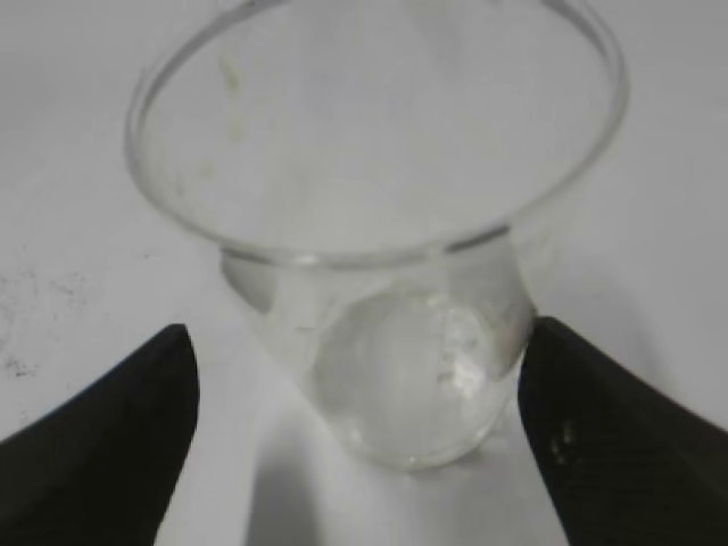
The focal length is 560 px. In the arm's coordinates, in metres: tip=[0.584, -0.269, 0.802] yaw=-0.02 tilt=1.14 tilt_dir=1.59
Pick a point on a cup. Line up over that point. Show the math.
Cup: at (387, 229)
Spot straight below the gripper: (368, 427)
Offset right in the image ≈ 0.008 m
Offset up in the image ≈ 0.068 m
Image right, in the arm's axes = (cos(yaw), sin(yaw)) = (cos(-0.02), sin(-0.02)) = (1.000, -0.020)
Image up, in the arm's axes = (-sin(yaw), cos(yaw)) = (0.020, 1.000)
Move = offset right · image right + offset up · image up = 0.008 · (1.000, -0.020) + 0.068 · (0.020, 1.000) = (0.009, 0.068) m
New position = tip + move = (0.584, -0.269) + (0.009, 0.068) = (0.593, -0.201) m
Distance to move = √(0.009² + 0.068²) = 0.069 m
Lined up to begin with (within 0.02 m)? 0.069 ≥ 0.02, so no
